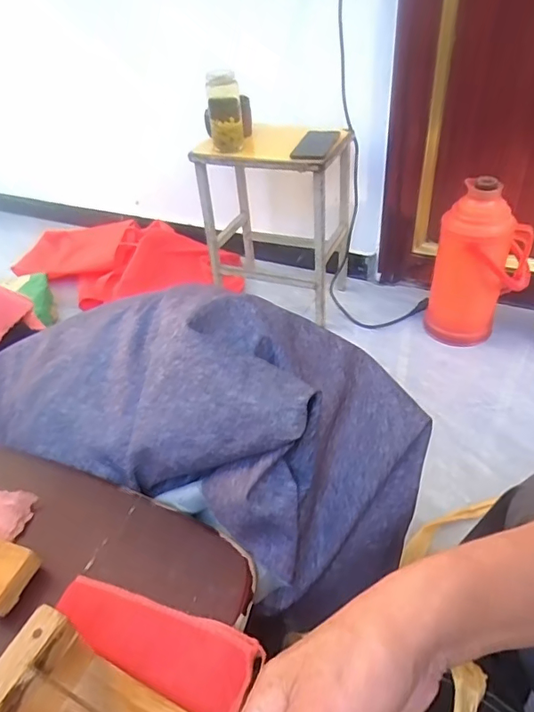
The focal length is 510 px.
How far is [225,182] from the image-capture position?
1.31 meters

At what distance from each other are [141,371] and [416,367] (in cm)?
85.1

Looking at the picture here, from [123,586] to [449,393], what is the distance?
909 mm

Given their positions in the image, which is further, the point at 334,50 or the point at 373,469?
the point at 334,50

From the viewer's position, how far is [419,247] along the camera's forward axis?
4.531 feet

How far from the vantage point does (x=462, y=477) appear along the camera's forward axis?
958 mm

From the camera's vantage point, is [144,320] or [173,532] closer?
[173,532]

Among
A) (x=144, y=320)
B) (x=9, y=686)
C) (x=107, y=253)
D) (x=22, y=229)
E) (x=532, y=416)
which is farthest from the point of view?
(x=22, y=229)

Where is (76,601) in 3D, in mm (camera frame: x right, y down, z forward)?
(-141, 182, 377)

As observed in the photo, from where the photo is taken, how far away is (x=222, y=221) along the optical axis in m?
1.49

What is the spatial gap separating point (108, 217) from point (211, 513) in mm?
1519

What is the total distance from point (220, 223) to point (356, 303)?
0.47 m

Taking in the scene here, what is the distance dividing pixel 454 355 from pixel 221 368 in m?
0.98

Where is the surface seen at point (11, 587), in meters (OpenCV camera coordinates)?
(-0.190, 0.172, 0.379)

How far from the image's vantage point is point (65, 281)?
1.50 m

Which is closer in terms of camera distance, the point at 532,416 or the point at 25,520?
the point at 25,520

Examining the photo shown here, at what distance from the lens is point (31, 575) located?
0.40 metres

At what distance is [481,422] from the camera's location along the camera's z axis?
1.06 m

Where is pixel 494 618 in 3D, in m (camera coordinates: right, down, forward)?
(0.114, 0.132, 0.255)

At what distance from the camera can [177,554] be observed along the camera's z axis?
1.327ft

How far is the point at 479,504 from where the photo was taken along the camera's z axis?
35.53 inches

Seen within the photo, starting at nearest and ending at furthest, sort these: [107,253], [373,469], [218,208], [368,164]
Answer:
[373,469] < [368,164] < [218,208] < [107,253]

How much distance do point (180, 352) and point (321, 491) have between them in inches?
7.35
